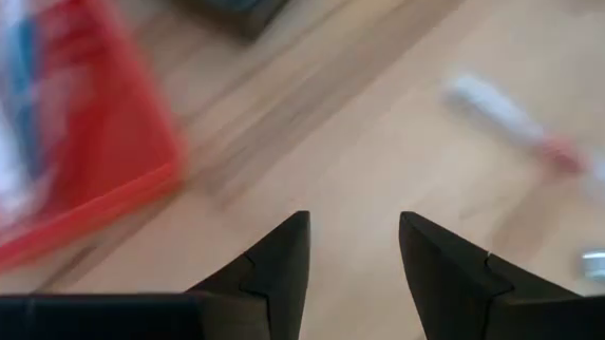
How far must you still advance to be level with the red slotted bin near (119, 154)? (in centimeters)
7.0cm
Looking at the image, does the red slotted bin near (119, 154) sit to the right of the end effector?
no
